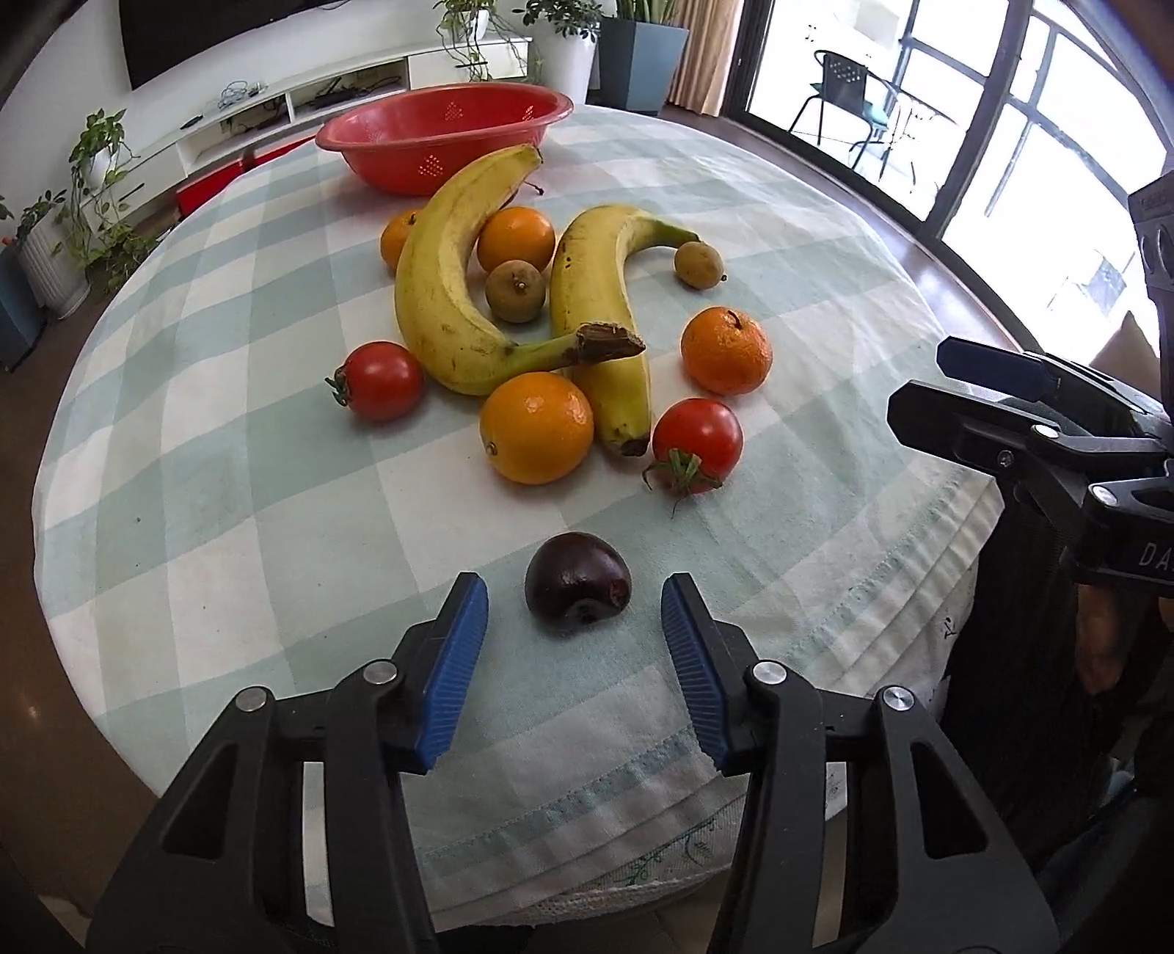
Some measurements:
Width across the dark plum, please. around 0.034 metres
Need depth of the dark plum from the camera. around 0.136 metres
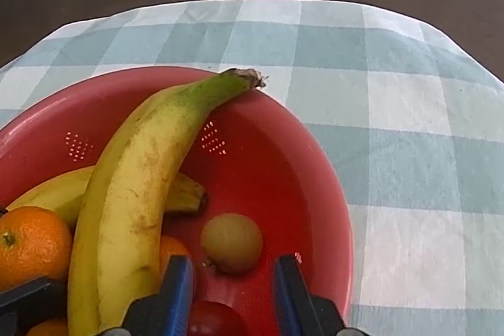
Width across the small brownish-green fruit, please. around 0.027 metres
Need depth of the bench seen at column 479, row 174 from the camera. around 0.182 metres
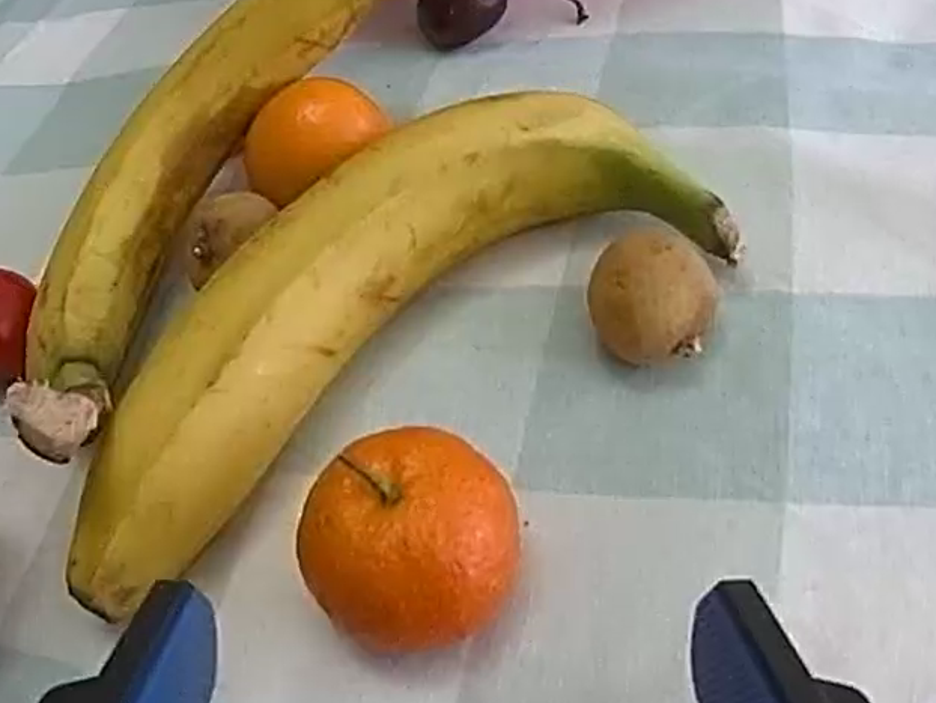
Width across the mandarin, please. around 0.038 metres
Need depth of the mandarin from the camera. around 0.143 metres
